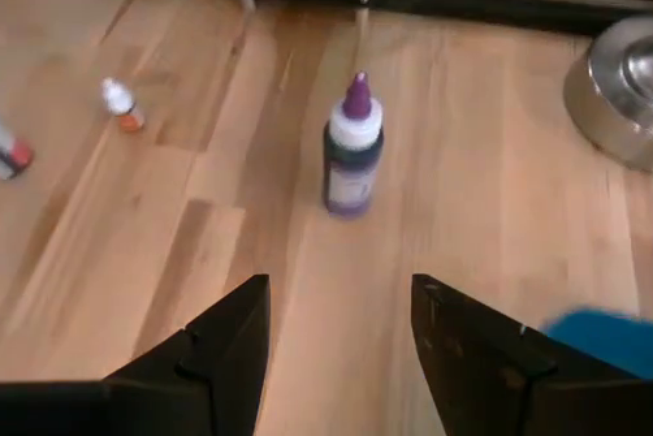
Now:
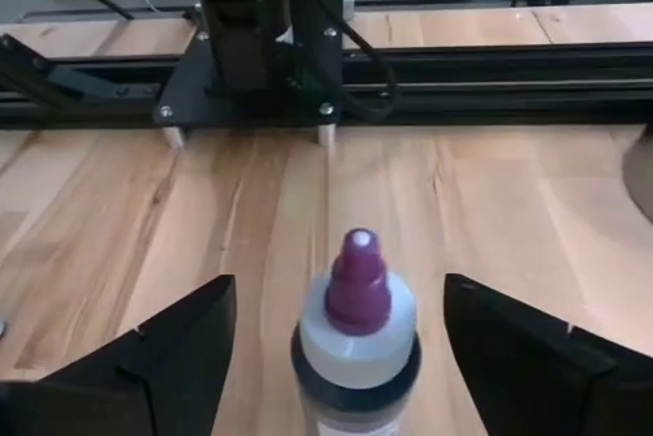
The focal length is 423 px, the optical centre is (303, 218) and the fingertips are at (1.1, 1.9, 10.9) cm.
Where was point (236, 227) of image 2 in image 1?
[289, 77]
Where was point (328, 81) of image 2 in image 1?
out of view
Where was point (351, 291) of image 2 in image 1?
[353, 99]
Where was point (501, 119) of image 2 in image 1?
[495, 19]
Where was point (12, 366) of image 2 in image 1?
[153, 143]
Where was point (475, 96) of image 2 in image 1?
out of view
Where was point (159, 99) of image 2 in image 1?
out of view
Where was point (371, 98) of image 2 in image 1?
out of view
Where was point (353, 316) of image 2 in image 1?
[353, 109]
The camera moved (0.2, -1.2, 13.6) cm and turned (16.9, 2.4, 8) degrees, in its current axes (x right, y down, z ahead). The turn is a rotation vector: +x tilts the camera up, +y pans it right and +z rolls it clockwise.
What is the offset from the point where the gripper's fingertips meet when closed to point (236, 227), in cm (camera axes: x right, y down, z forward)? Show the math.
Match in image 1: (289, 77)
Lens distortion: small
Corrected for the turn = (289, 77) rotated by (-16.9, -2.4, -8) degrees = (262, 210)
Parallax in x = 262 − 236 = 26 px
Pixels from centre = 262 − 303 = -41 px
Depth = (focal length × move right − pixels from centre × move ahead) ÷ parallax = (423 × 0.2 − (-41) × 13.6) ÷ 26 = (84.6 − (-557.6)) ÷ 26 = 642.2 ÷ 26 = 24.7 cm
Right of the camera = (x − centre x) × depth ÷ focal length = (236 − 303) × 24.7 ÷ 423 = -3.9 cm
Down from the camera = (y − centre y) × depth ÷ focal length = (227 − 218) × 24.7 ÷ 423 = 0.5 cm
Offset = (right, down, depth) − fingertips = (-3.9, 0.5, 24.7) − (1.1, 1.9, 10.9) = (-5.0, -1.4, 13.8) cm
Would closing now pinch that exact spot? no
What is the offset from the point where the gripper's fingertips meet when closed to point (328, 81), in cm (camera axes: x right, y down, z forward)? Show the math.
Match in image 1: out of view, so can't triangulate
Depth ≈ 28.5 cm
Right of the camera = (x − centre x) × depth ÷ focal length = (328 − 303) × 28.5 ÷ 423 = 1.7 cm
Down from the camera = (y − centre y) × depth ÷ focal length = (81 − 218) × 28.5 ÷ 423 = -9.2 cm
Offset = (right, down, depth) − fingertips = (1.7, -9.2, 28.5) − (1.1, 1.9, 10.9) = (0.6, -11.1, 17.6) cm
Would closing now pinch that exact spot? no
